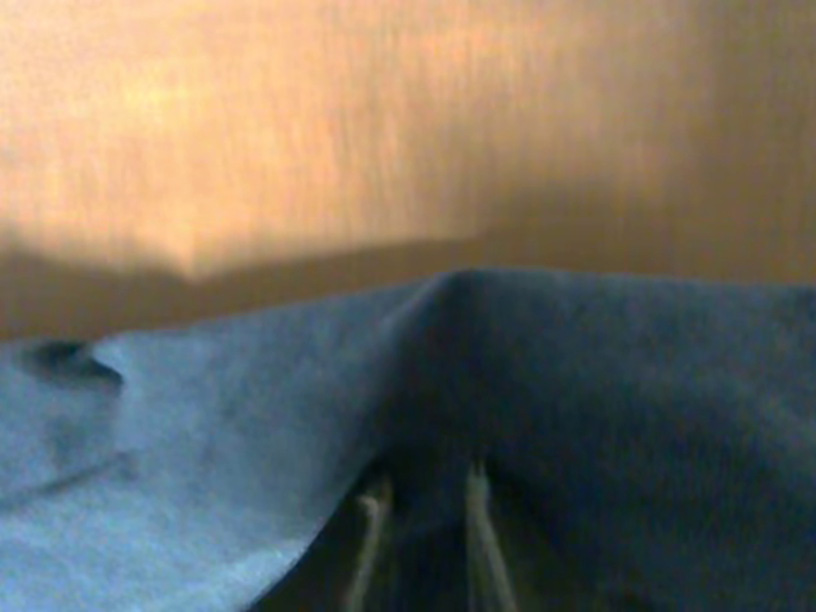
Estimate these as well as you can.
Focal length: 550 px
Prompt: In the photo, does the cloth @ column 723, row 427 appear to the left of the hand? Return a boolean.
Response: False

